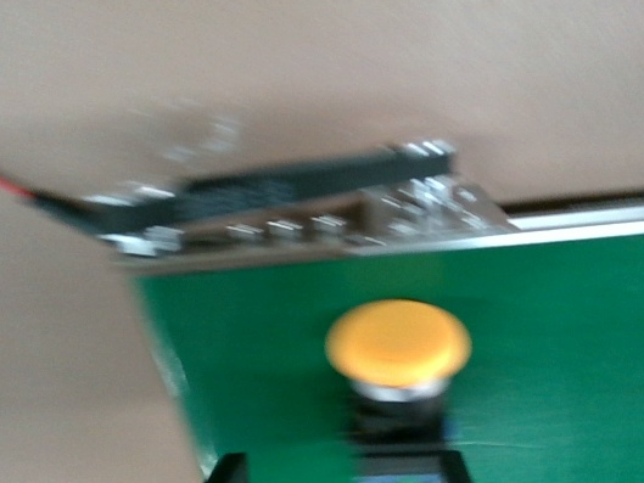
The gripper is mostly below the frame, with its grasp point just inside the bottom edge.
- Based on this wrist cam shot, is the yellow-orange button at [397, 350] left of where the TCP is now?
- nope
